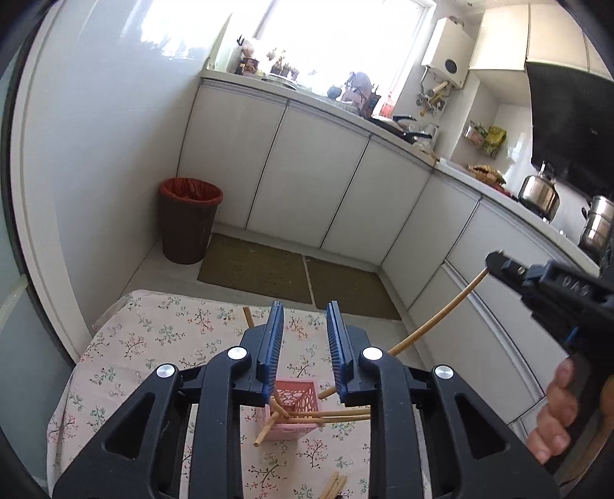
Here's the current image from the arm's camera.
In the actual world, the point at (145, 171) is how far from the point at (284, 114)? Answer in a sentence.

As the crow flies, the point at (145, 171) to the point at (284, 114) is 59.9 cm.

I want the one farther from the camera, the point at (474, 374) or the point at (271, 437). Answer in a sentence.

Comparing the point at (474, 374) with the point at (271, 437), the object at greater depth is the point at (474, 374).

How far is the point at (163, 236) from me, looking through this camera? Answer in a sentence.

From the lens, the point at (163, 236) is about 84.6 cm away.

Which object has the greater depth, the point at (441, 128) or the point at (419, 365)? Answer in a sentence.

Of the point at (441, 128) and the point at (419, 365), the one farther from the camera is the point at (441, 128).

